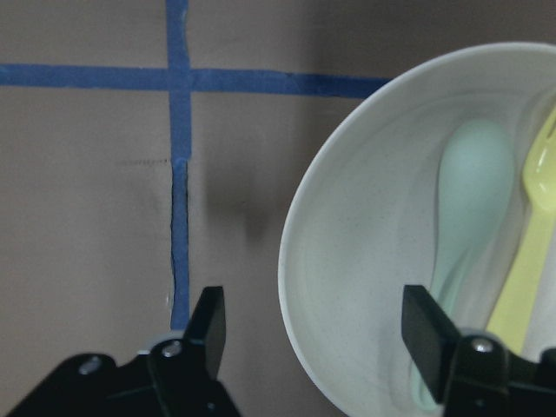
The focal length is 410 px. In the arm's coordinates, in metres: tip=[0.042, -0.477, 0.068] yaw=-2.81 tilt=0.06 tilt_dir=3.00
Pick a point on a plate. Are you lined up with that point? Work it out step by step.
Plate: pixel (364, 261)
Going straight down, the gripper lands at: (305, 266)
Error right in the picture ≈ 0.030 m
Error up in the picture ≈ 0.000 m
Picture right, in the arm's axes = (cos(yaw), sin(yaw)) = (cos(-2.81), sin(-2.81)) = (-0.946, -0.326)
Picture up, in the arm's axes = (-sin(yaw), cos(yaw)) = (0.326, -0.946)
Move = error right * picture right + error up * picture up = 0.030 * (-0.946, -0.326) + 0.000 * (0.326, -0.946) = (-0.028, -0.010) m
Target = tip + move = (0.042, -0.477) + (-0.028, -0.010) = (0.014, -0.487) m
Length of the move = sqrt((-0.028)^2 + (-0.010)^2) = 0.030 m
Lined up (within 0.02 m)? 0.030 >= 0.02, so no
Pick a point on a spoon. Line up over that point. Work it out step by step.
Spoon: pixel (473, 190)
Going straight down, the gripper lands at: (305, 266)
Error right in the picture ≈ 0.075 m
Error up in the picture ≈ 0.039 m
Picture right, in the arm's axes = (cos(yaw), sin(yaw)) = (cos(-2.81), sin(-2.81)) = (-0.946, -0.326)
Picture up, in the arm's axes = (-sin(yaw), cos(yaw)) = (0.326, -0.946)
Move = error right * picture right + error up * picture up = 0.075 * (-0.946, -0.326) + 0.039 * (0.326, -0.946) = (-0.058, -0.061) m
Target = tip + move = (0.042, -0.477) + (-0.058, -0.061) = (-0.016, -0.538) m
Length of the move = sqrt((-0.058)^2 + (-0.061)^2) = 0.084 m
Lined up before moving (within 0.02 m)? 0.084 >= 0.02, so no
